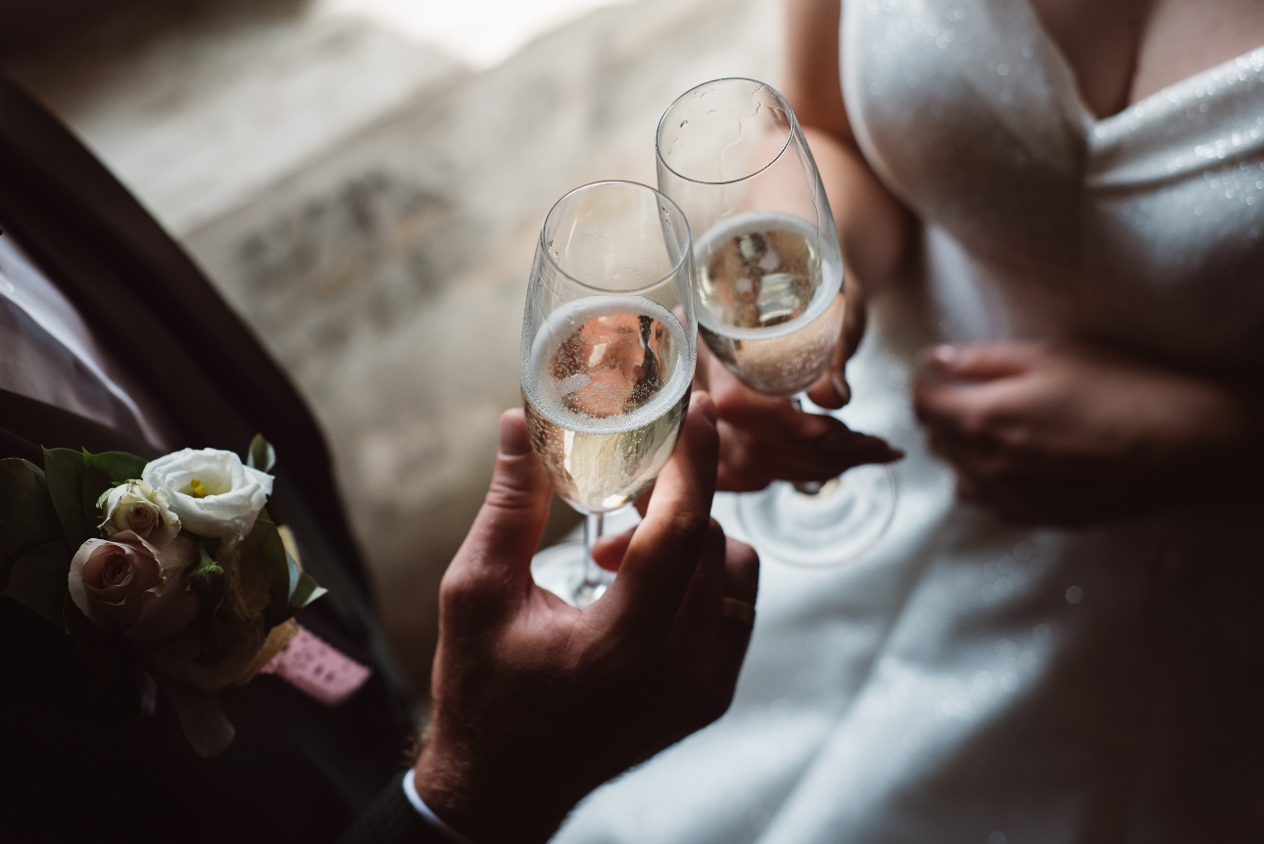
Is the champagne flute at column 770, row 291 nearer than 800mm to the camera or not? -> Yes.
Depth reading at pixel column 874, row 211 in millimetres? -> 583
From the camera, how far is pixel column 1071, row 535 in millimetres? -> 550
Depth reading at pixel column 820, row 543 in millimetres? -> 562
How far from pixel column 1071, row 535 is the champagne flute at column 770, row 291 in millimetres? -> 214
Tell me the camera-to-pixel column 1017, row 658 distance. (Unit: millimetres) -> 531
